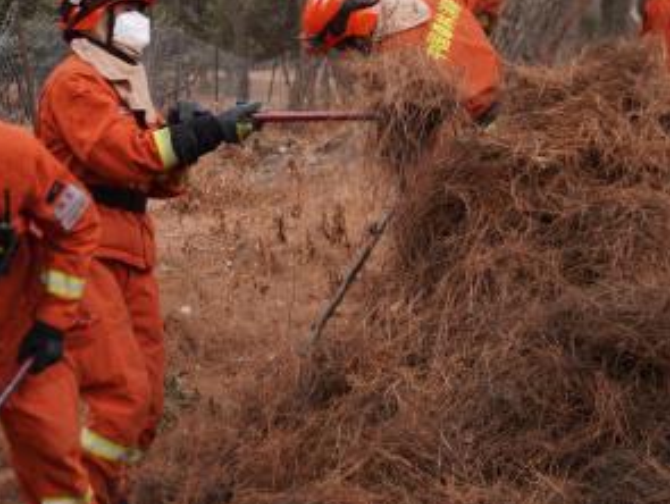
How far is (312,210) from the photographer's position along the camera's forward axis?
23.8 ft

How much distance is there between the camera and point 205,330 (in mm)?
6832

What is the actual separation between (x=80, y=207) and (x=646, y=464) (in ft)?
6.25

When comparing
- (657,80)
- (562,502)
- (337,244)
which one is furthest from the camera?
(337,244)

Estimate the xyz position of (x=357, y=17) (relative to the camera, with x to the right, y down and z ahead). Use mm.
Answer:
(88, -924, 5793)

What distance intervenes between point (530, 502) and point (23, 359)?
62.1 inches

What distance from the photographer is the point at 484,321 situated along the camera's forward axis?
501 centimetres

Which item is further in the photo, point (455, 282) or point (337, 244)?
point (337, 244)

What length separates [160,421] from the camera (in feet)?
19.4

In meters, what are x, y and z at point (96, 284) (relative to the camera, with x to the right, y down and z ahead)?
(-0.80, 0.11, 5.14)

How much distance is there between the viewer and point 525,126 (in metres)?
5.40

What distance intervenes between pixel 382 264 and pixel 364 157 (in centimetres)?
44

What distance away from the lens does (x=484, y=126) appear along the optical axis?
218 inches

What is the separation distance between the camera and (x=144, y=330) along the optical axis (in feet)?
17.9

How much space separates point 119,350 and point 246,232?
231 cm

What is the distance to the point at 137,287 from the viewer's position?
5429mm

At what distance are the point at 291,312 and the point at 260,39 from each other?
118 inches

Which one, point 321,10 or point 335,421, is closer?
point 335,421

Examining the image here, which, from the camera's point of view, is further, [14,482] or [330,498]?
[14,482]

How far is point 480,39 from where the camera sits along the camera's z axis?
585 cm

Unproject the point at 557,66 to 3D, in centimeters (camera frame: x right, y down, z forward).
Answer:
(86, -72, 566)

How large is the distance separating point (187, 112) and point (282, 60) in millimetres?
2469

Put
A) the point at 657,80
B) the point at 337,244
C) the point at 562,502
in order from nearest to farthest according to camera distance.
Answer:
the point at 562,502, the point at 657,80, the point at 337,244
